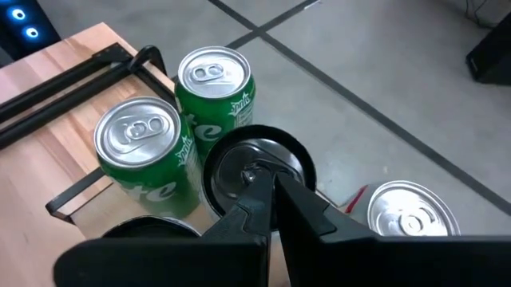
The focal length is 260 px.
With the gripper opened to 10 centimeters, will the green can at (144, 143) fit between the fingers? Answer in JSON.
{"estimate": true}
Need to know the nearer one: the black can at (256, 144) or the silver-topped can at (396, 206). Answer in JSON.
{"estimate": "black can"}
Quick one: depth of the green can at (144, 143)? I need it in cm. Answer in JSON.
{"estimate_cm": 16.2}
